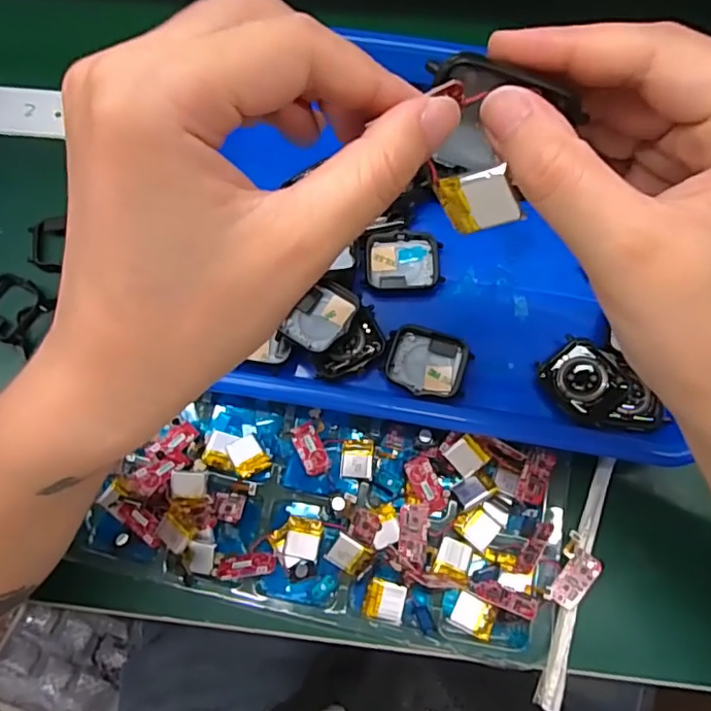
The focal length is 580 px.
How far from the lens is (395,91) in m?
0.146

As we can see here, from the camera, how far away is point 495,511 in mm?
307

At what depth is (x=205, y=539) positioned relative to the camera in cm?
30.8

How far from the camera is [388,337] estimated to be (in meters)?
0.325

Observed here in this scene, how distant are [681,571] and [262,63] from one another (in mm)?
315

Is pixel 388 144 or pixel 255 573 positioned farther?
pixel 255 573

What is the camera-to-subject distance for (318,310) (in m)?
0.326

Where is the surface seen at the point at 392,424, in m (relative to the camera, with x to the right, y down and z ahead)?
(0.021, 0.039, 0.326)

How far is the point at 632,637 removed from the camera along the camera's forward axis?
30.4 centimetres

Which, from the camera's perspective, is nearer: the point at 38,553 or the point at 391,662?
the point at 38,553

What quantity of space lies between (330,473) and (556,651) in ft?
0.472

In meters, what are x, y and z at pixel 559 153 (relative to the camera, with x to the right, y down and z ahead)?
(0.051, -0.050, 0.145)

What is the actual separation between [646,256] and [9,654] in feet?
3.005

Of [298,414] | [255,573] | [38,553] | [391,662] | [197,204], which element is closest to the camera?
[197,204]

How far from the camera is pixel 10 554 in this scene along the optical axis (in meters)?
0.213

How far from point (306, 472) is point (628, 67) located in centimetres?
23.8

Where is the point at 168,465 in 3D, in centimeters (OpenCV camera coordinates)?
(-10.0, 5.9, 31.0)

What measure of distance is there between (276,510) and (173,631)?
0.248 meters

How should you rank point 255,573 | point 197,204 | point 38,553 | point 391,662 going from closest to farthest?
point 197,204 → point 38,553 → point 255,573 → point 391,662

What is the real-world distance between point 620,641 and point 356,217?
0.930ft

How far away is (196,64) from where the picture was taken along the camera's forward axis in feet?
0.379

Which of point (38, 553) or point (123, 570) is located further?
point (123, 570)

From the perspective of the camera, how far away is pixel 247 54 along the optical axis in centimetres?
12.0
